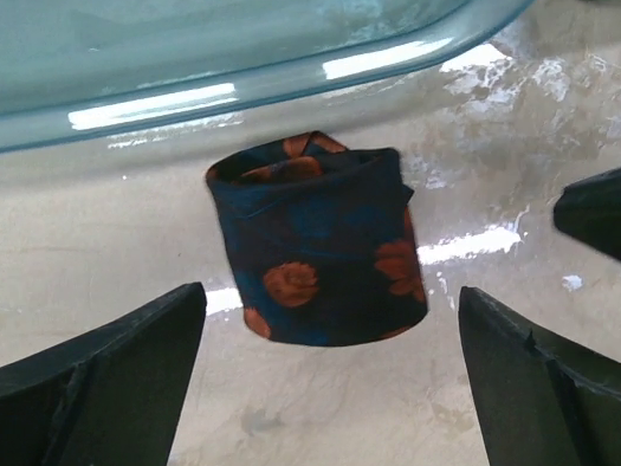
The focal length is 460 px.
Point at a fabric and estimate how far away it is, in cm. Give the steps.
Location: (315, 217)
Opposite edges: (232, 267), (409, 218)
Apparent span = sqrt((409 - 232)^2 + (267 - 218)^2) = 184 px
Real span: about 7.3 cm
Distance from the camera = focal length * real span / apparent span = 460 * 7.3 / 184 = 18.2 cm
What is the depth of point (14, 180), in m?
0.224
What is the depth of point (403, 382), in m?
0.247
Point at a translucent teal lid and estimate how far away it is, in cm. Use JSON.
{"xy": [107, 32], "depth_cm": 21.5}
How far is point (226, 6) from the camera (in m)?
0.215
